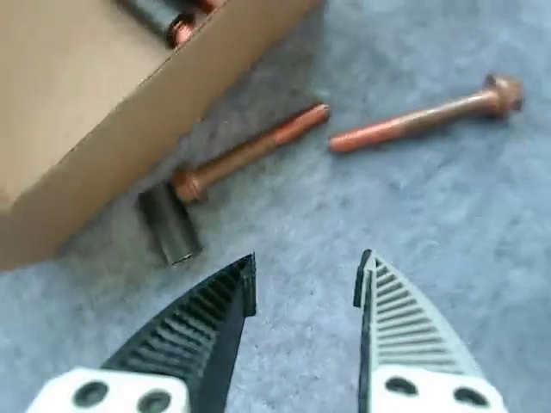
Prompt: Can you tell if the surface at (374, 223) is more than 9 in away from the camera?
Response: no

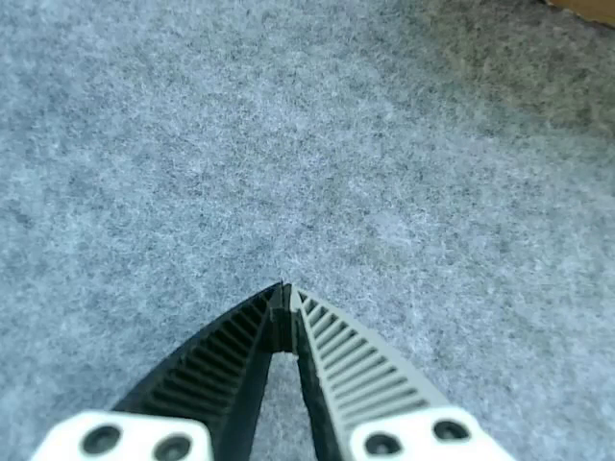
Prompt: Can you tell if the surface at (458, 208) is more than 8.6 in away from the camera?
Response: no

